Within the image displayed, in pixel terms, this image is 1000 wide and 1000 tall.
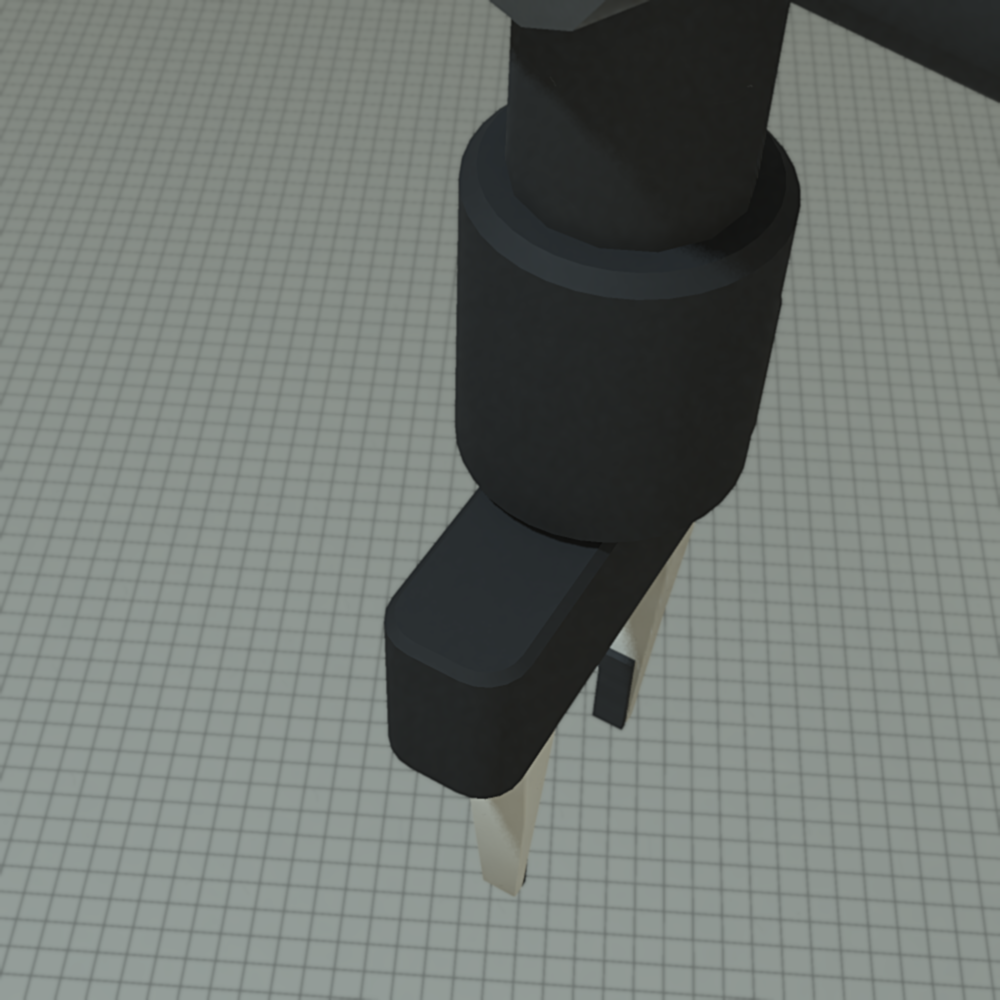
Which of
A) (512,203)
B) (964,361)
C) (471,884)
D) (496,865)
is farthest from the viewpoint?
(964,361)

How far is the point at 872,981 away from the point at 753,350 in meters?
1.25

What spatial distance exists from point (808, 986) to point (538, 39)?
1.29 meters

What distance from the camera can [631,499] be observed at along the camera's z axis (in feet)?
1.02

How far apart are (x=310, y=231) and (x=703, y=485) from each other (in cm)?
181.6

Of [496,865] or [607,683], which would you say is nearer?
[496,865]

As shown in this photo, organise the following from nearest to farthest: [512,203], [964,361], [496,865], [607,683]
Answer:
[512,203] → [496,865] → [607,683] → [964,361]

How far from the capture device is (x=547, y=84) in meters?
0.26

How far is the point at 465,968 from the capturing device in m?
1.44

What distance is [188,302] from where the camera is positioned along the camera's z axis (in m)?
1.99

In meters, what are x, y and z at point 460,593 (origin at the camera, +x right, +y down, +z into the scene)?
(-0.007, 0.017, 0.317)

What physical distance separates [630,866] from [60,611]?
61.1 centimetres

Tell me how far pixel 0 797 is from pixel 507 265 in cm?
137.5

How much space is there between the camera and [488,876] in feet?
1.41

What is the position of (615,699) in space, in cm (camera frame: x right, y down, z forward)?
(3.1, 5.3, 45.5)

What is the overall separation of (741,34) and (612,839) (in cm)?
133.1

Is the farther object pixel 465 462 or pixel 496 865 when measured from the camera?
pixel 496 865

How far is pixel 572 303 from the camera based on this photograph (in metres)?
0.28

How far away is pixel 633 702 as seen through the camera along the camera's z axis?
0.46 metres

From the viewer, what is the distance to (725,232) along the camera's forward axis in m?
0.28

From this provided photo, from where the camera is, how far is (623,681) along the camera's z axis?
44.7 centimetres

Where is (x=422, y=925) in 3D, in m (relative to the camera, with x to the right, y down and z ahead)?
(-0.066, 0.363, 1.466)
